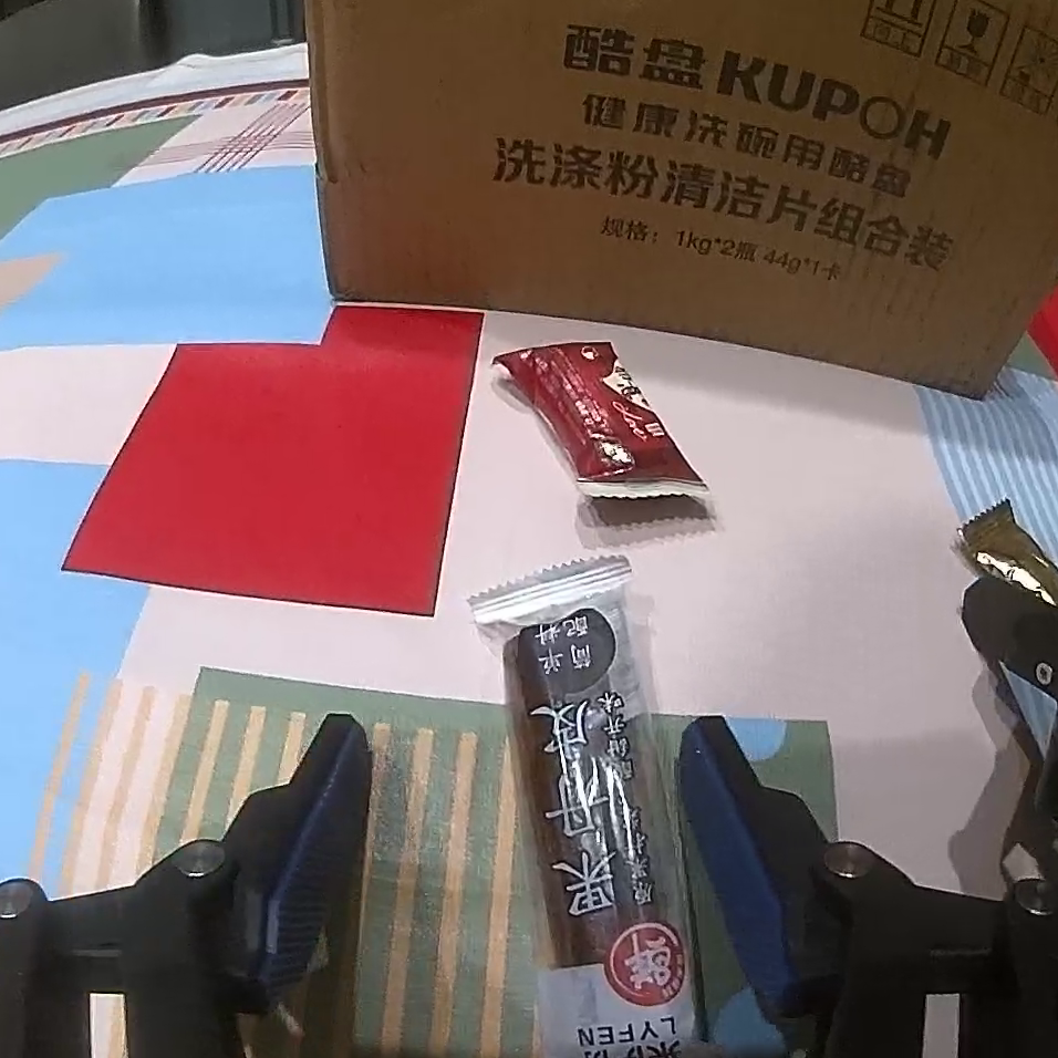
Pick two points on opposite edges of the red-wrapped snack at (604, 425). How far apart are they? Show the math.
True span: about 2.5 cm
Opposite edges: (560, 456), (644, 399)
Apparent span = sqrt((644 - 560)^2 + (456 - 399)^2) = 102 px
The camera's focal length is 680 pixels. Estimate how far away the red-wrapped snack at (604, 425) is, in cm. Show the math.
Distance from the camera = focal length * true span / apparent span = 680 * 2.5 / 102 = 16.7 cm
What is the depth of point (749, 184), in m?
0.154
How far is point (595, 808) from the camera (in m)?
0.104
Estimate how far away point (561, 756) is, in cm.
11.0
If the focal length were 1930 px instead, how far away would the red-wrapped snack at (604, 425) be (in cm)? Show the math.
Distance from the camera = focal length * true span / apparent span = 1930 * 2.5 / 102 = 47.3 cm
